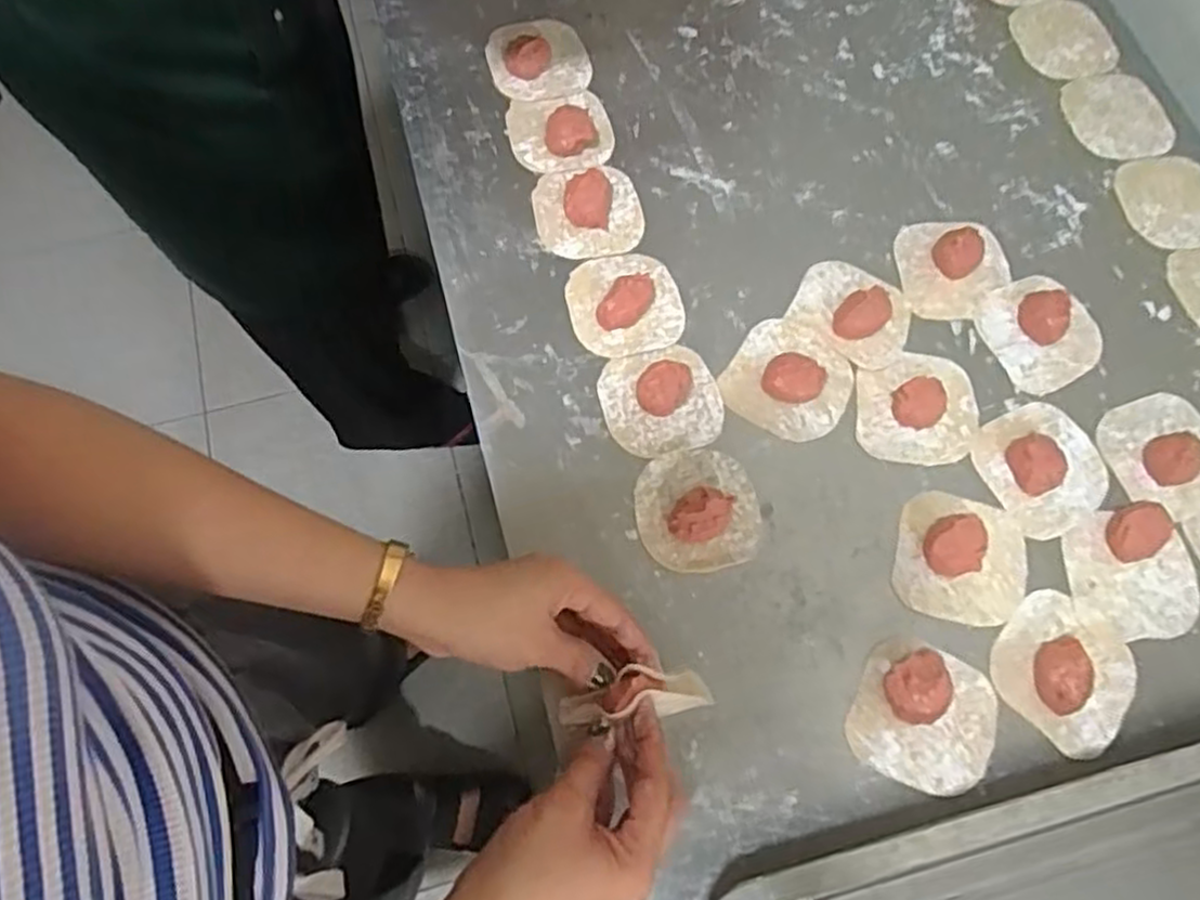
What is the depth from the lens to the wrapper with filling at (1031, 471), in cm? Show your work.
Edges: (1003, 412), (1079, 521)
True size parallel to the image plane ~ 8.6 cm
Size in pixels = sqrt((1079 - 1003)**2 + (521 - 412)**2) = 133 px
Focal length ~ 770 px
Depth = focal length * true size / size in pixels = 770 * 8.6 / 133 = 49.8 cm
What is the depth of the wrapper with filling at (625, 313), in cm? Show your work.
Edges: (569, 319), (680, 293)
True size parallel to the image plane ~ 7.9 cm
Size in pixels = sqrt((680 - 569)**2 + (319 - 293)**2) = 114 px
Depth = focal length * true size / size in pixels = 770 * 7.9 / 114 = 53.4 cm
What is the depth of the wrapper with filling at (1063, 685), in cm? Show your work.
Edges: (1006, 623), (1122, 727)
True size parallel to the image plane ~ 9.1 cm
Size in pixels = sqrt((1122 - 1006)**2 + (727 - 623)**2) = 156 px
Depth = focal length * true size / size in pixels = 770 * 9.1 / 156 = 44.9 cm
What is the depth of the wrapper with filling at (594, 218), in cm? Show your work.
Edges: (532, 213), (643, 213)
True size parallel to the image plane ~ 8.1 cm
Size in pixels = 643 - 532 = 111 px
Depth = focal length * true size / size in pixels = 770 * 8.1 / 111 = 56.2 cm
